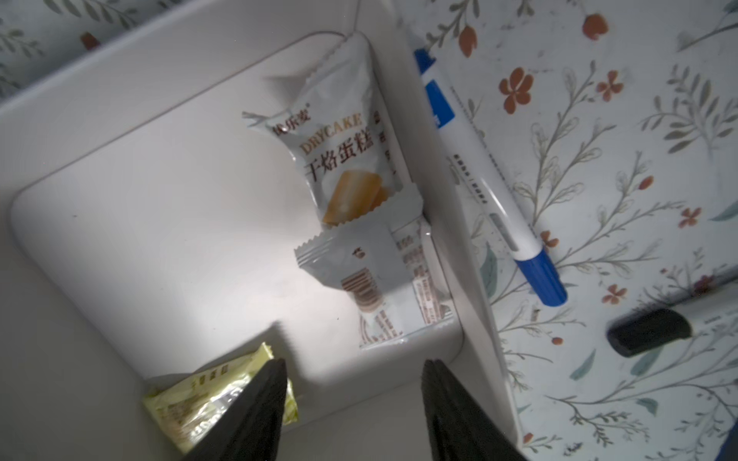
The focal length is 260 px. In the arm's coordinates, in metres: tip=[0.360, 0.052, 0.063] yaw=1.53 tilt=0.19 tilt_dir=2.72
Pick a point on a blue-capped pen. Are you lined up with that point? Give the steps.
Blue-capped pen: pixel (492, 176)
Where the gripper would land: (353, 297)
Gap right in the picture ≈ 0.061 m
Gap up in the picture ≈ 0.064 m
Picture right, in the arm's axes = (cos(yaw), sin(yaw)) = (cos(1.53), sin(1.53)) = (0.041, 0.999)
Picture up, in the arm's axes = (-sin(yaw), cos(yaw)) = (-0.999, 0.041)
Move = gap right × picture right + gap up × picture up = 0.061 × (0.041, 0.999) + 0.064 × (-0.999, 0.041) = (-0.061, 0.064) m
Goal = tip + move = (0.360, 0.052) + (-0.061, 0.064) = (0.299, 0.116) m
Distance to move = √((-0.061)² + 0.064²) = 0.088 m
Lined up (within 0.02 m)? 0.088 ≥ 0.02, so no
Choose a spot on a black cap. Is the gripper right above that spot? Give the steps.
Black cap: pixel (646, 332)
Where the gripper would land: (353, 297)
Gap right in the picture ≈ 0.179 m
Gap up in the picture ≈ -0.026 m
Picture right, in the arm's axes = (cos(yaw), sin(yaw)) = (cos(1.53), sin(1.53)) = (0.041, 0.999)
Picture up, in the arm's axes = (-sin(yaw), cos(yaw)) = (-0.999, 0.041)
Move = gap right × picture right + gap up × picture up = 0.179 × (0.041, 0.999) + (-0.026) × (-0.999, 0.041) = (0.033, 0.178) m
Goal = tip + move = (0.360, 0.052) + (0.033, 0.178) = (0.393, 0.230) m
Distance to move = √(0.033² + 0.178²) = 0.181 m
Lined up (within 0.02 m)? 0.181 ≥ 0.02, so no
